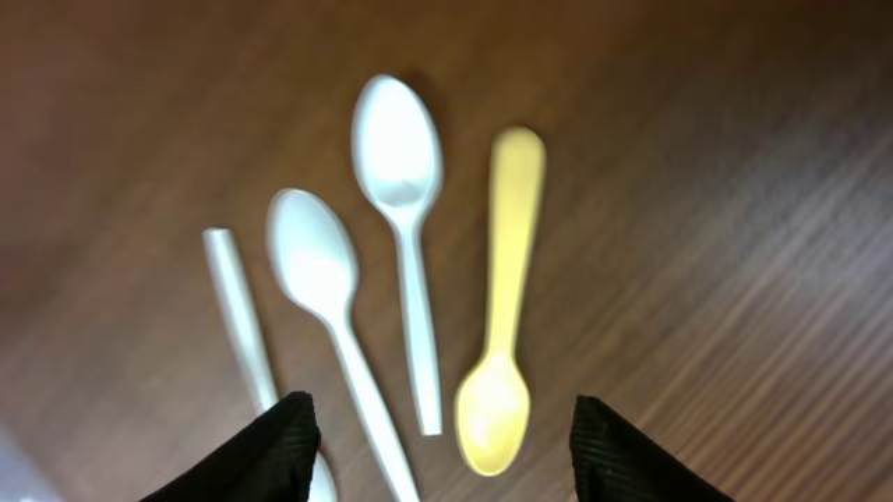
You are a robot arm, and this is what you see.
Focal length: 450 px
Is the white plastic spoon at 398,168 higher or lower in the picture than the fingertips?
higher
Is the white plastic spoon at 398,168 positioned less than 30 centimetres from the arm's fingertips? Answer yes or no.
yes
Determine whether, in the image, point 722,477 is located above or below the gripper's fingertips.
below
